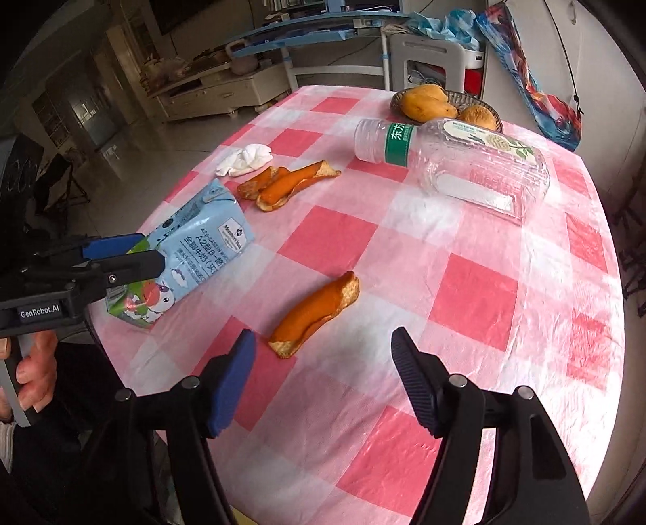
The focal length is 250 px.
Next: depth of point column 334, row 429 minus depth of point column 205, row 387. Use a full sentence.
Measured from the camera, point column 334, row 429 sits behind point column 205, row 387 by 4 centimeters.

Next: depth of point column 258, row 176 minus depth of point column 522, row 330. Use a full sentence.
Measured from the camera, point column 258, row 176 sits behind point column 522, row 330 by 9 centimeters.

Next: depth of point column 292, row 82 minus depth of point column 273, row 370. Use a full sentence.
Measured from the camera, point column 292, row 82 sits behind point column 273, row 370 by 101 centimeters.

